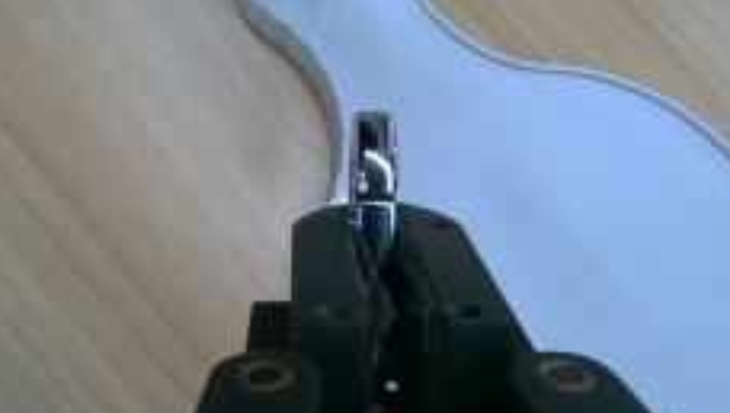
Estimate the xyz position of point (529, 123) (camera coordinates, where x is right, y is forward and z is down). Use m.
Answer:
(0.055, 0.239, -0.028)

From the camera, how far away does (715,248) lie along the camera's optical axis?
0.788ft

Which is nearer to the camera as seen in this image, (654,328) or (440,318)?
(440,318)

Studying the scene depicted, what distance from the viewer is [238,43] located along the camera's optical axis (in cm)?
23.9

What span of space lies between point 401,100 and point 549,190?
0.057 m

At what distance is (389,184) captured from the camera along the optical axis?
0.353ft

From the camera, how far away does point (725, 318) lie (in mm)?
235

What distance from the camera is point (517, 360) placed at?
7.7 cm

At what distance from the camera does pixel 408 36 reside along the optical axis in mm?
239

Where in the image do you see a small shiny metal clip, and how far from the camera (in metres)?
(373,168), 0.107 metres

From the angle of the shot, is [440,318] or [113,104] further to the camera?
[113,104]

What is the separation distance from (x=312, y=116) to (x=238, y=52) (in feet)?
0.111

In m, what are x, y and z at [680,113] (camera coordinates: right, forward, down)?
(0.108, 0.248, -0.032)

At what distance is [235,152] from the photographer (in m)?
0.230

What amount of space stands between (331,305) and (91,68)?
0.180m

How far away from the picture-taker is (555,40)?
0.262 m

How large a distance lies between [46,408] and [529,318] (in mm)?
151

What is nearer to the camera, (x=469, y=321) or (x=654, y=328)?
(x=469, y=321)

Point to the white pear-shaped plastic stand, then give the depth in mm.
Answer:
(609, 209), 237 mm
